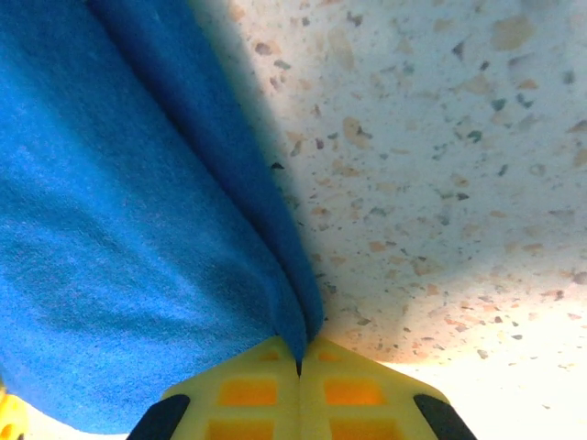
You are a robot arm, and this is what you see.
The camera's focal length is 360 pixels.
Out of the surface at (219, 335) and the surface at (247, 147), the one further from the camera is the surface at (219, 335).
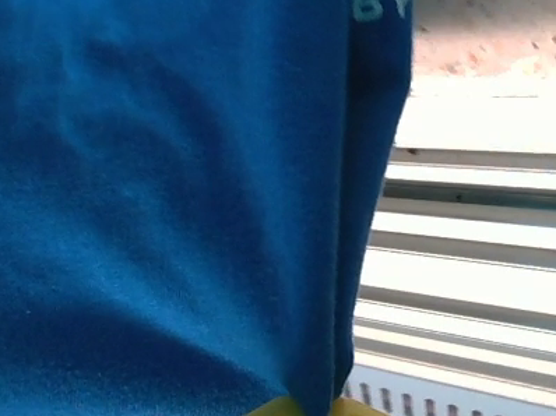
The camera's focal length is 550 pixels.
Out of the surface at (510, 312) and the surface at (358, 198), the one further from the camera is the surface at (510, 312).
